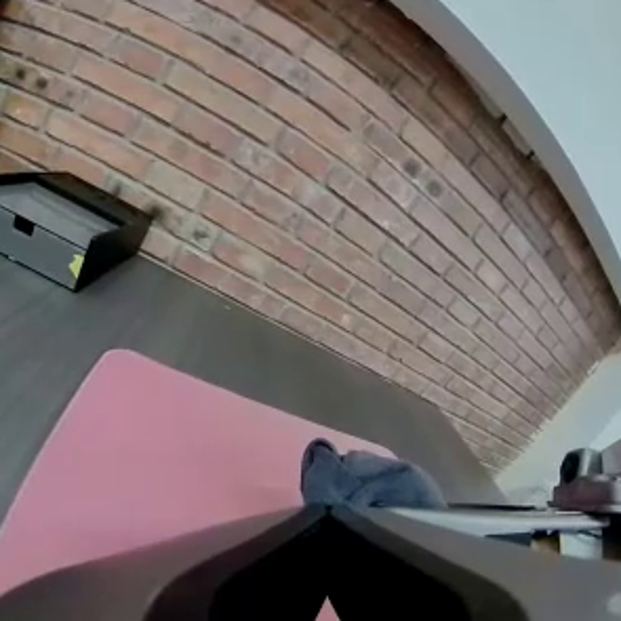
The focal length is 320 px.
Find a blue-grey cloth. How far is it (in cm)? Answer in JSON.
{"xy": [358, 478], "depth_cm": 15.6}
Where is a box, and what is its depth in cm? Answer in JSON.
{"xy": [55, 224], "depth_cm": 32.0}
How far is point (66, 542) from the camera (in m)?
0.15
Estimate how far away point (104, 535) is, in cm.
16.7
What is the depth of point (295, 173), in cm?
56.2
